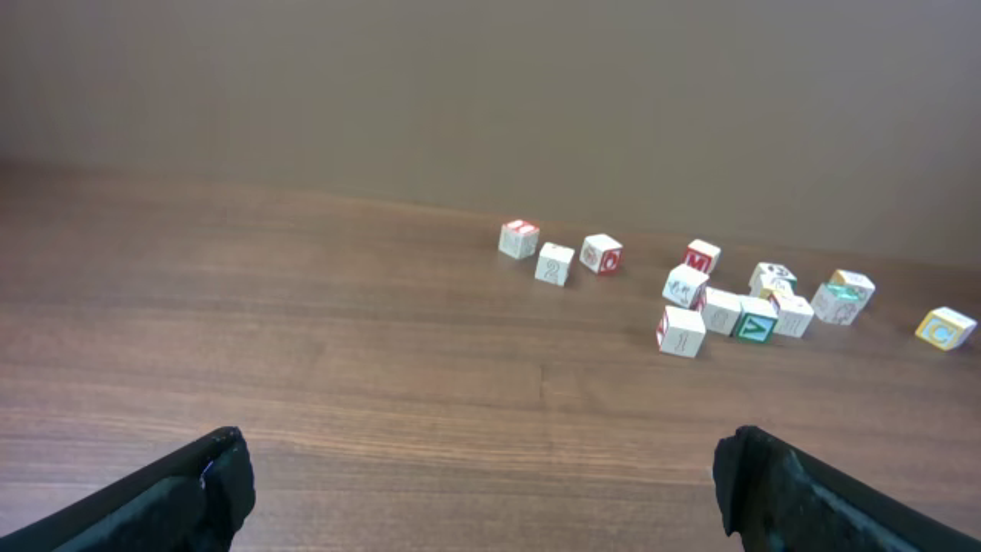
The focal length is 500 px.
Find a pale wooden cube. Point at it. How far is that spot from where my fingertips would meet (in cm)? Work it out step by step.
Where the fingertips would meet: at (486, 453), depth ≈ 9.5 cm
Pale wooden cube: at (679, 327), depth ≈ 40.9 cm
Forward = object depth − fingertip depth = 40.9 − 9.5 = 31.4 cm
Right of the fingertips ≈ 15.6 cm
Down from the fingertips ≈ 0.8 cm
Total distance = √(forward² + right² + down²) = √(31.4² + 15.6² + 0.8²) = 35.1 cm
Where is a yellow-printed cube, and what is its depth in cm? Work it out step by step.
Position in the image: (944, 328)
Edges: (937, 346), (954, 310)
Size in the image = √((954 − 937)² + (346 − 310)²) = 40 px
Real size ≈ 3.9 cm
Depth = focal length × real size / size in the image = 500 × 3.9 / 40 = 48.8 cm
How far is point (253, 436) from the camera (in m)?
0.293
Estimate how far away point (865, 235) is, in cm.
65.9
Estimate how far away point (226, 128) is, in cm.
57.2
